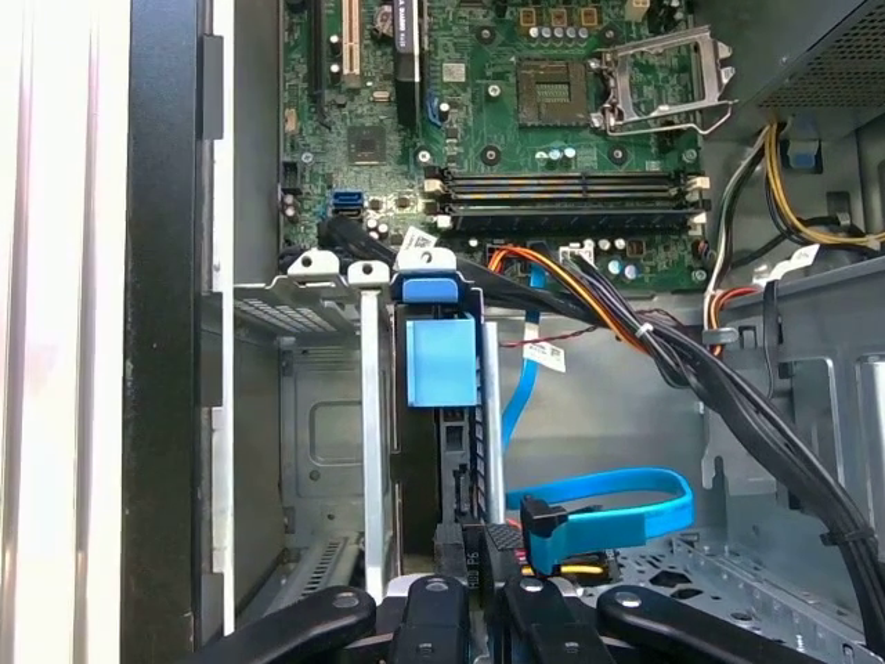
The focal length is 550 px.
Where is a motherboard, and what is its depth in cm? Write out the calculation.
Location: (444, 118)
Edges: (282, 145), (700, 145)
Span in pixels = 700 - 282 = 418 px
Physical span ~ 24.3 cm
Depth = focal length * physical span / span in pixels = 550 * 24.3 / 418 = 32.0 cm
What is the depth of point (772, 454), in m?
0.20
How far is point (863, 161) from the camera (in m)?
0.34
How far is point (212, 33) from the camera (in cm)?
15.7
